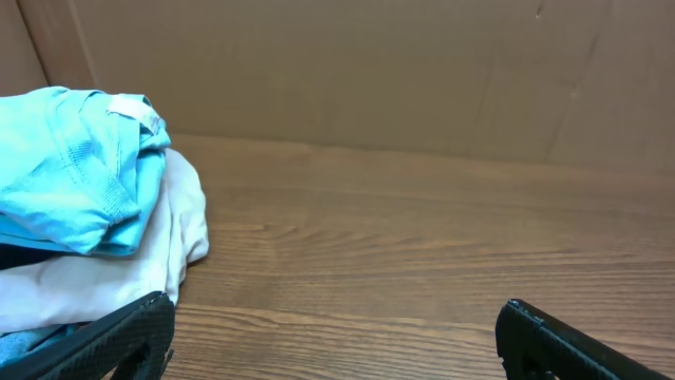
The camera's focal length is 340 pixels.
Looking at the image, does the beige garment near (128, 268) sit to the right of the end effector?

no

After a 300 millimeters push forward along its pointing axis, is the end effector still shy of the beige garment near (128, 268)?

no

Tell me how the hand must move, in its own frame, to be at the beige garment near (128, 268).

164 millimeters to the left, 100 millimeters down, 141 millimeters forward

